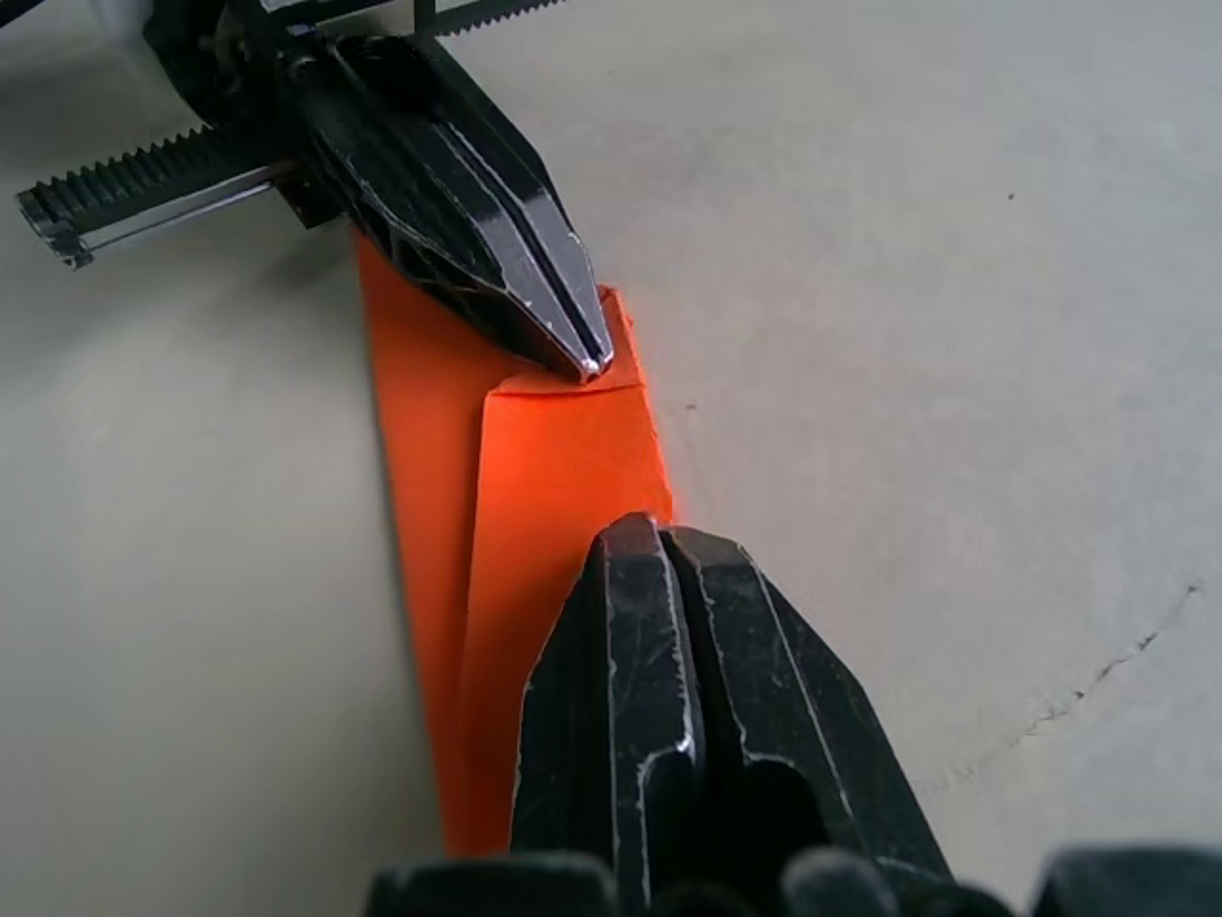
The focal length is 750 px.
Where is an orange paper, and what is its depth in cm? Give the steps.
Position in the image: (510, 463)
Edge pixels: (400, 551), (671, 512)
Span in pixels = √((671 − 400)² + (551 − 512)²) = 274 px
Real span ≈ 4.2 cm
Distance from the camera = focal length × real span ÷ span in pixels = 750 × 4.2 ÷ 274 = 11.5 cm
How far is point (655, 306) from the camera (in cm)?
14.0
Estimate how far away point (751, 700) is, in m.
0.06
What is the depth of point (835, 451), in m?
0.12
